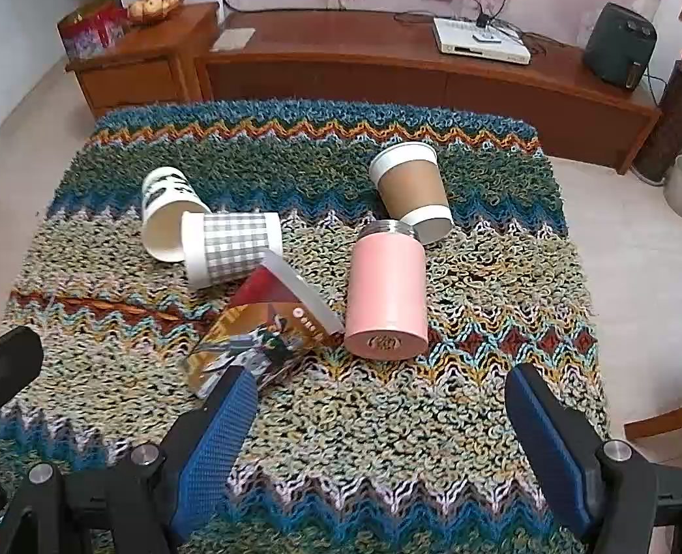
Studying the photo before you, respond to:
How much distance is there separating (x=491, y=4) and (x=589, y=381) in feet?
4.972

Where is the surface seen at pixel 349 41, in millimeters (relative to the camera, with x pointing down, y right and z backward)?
(-788, 11, -1186)

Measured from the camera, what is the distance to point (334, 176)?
1.433ft

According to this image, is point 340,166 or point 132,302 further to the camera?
point 340,166

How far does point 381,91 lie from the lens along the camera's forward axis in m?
1.237

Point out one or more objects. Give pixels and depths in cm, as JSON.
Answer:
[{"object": "checked cup", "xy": [230, 247], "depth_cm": 32.6}, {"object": "pink tumbler", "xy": [386, 289], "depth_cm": 29.7}]

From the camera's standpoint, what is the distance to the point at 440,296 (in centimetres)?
36.2

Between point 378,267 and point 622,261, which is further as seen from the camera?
point 622,261

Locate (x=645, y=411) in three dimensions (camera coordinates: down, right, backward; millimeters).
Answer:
(416, 891, -895)

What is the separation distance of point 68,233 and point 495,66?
1269mm

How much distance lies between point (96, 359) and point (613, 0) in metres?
1.909

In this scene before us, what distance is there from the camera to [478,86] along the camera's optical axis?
1162 mm

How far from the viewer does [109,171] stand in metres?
0.459

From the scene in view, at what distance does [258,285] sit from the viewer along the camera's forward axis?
0.934 ft

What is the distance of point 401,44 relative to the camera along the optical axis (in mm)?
1175

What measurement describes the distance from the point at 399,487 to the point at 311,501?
0.224 feet

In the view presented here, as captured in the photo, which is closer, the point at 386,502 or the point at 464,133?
the point at 386,502

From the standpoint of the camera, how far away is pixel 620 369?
0.969 metres
